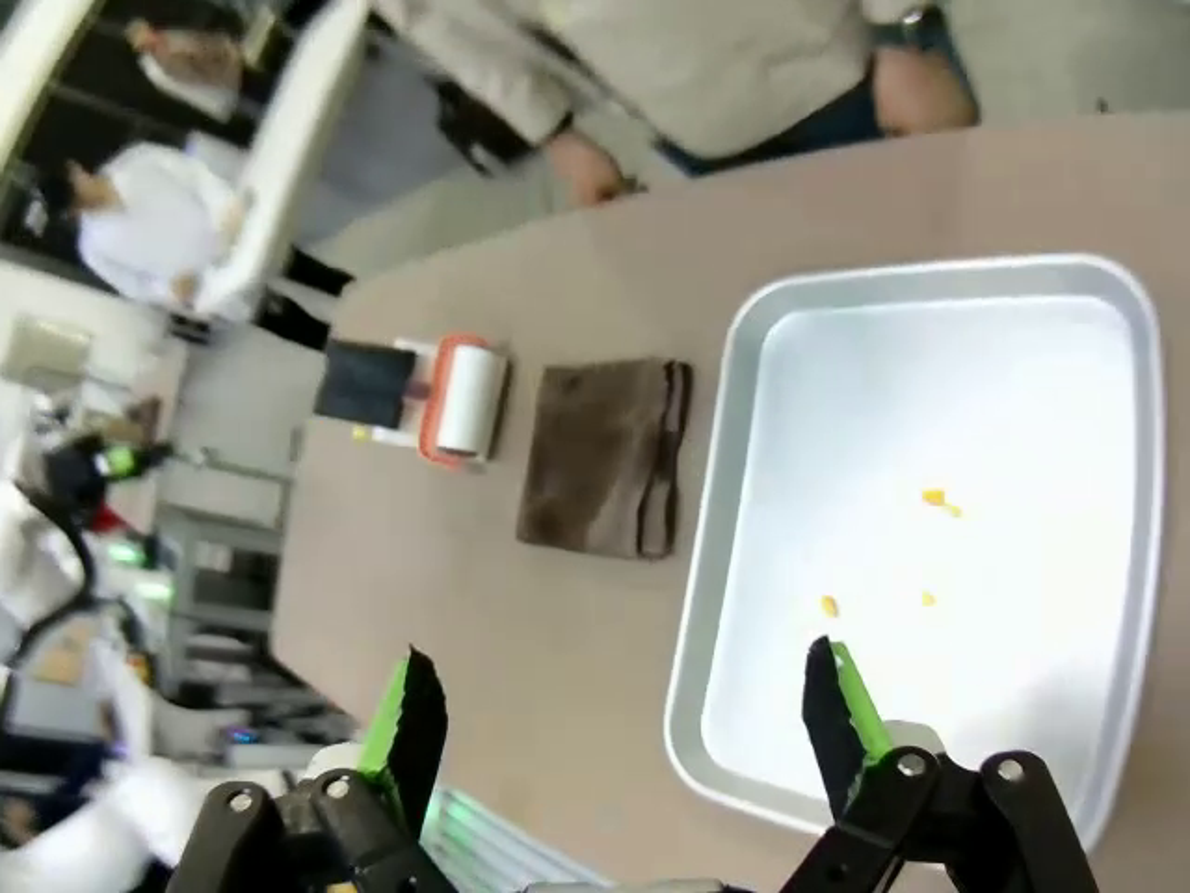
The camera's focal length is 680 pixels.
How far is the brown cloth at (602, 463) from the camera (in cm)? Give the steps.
Physical size ≈ 16.0 cm
Edge pixels: (593, 554), (614, 363)
Apparent size = √((614 − 593)² + (554 − 363)²) = 192 px
Depth = focal length × physical size ÷ apparent size = 680 × 16.0 ÷ 192 = 56.7 cm
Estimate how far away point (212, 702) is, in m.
1.975
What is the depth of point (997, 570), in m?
0.343
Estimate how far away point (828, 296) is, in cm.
44.5
